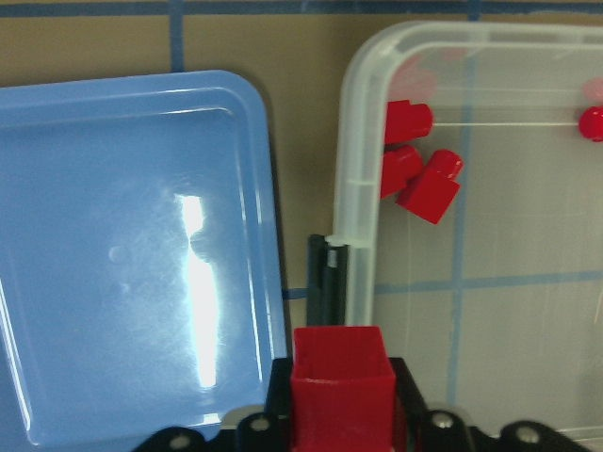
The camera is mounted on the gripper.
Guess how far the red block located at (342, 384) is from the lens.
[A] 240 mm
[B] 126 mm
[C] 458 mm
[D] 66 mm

B

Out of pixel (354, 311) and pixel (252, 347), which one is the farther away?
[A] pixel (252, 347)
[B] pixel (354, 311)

A

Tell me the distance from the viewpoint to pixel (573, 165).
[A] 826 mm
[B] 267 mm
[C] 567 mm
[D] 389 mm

D

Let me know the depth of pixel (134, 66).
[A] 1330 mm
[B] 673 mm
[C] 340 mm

C

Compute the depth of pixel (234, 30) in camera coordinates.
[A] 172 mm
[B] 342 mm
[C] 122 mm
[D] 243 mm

B

